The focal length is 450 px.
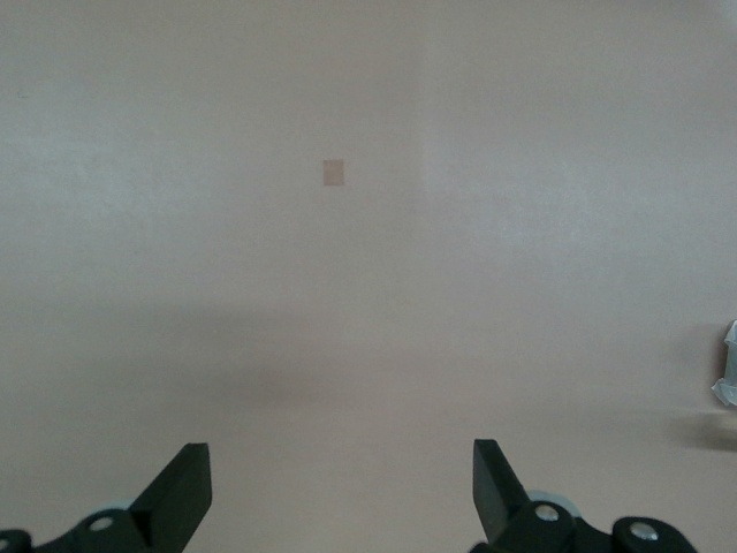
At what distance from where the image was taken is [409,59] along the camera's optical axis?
1.660 feet

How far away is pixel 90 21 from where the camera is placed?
0.510 m

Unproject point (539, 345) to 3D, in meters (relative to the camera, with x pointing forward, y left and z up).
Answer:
(0.527, -0.198, -0.075)

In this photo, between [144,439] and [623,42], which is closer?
[623,42]

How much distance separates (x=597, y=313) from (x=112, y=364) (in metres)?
0.584

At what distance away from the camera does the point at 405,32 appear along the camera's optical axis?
504 mm

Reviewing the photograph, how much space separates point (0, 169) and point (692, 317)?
83.5cm

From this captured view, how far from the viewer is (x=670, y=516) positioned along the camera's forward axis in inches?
21.21

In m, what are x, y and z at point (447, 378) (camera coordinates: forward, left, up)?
(0.531, -0.090, -0.115)

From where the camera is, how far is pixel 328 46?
1.663 feet

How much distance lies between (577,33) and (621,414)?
0.446 metres

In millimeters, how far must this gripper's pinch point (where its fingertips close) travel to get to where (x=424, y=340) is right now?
371

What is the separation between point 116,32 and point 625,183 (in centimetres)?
61.3

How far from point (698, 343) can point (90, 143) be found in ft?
2.478

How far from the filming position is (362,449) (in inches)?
21.22

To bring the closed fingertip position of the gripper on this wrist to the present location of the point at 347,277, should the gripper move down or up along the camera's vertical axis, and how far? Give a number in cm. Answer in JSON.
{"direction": "up", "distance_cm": 6.7}

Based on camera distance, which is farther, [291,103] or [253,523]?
[253,523]

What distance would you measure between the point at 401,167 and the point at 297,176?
0.120 meters

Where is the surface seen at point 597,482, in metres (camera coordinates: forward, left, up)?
(0.538, -0.273, -0.244)

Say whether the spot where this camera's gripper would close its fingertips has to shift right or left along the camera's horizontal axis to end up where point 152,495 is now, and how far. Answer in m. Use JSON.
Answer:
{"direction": "left", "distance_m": 0.048}

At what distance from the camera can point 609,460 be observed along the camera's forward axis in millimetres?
535

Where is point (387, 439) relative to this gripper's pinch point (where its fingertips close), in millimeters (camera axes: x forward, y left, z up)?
(373, -29, -128)

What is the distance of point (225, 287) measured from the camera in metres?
0.528

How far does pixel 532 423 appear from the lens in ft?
1.751
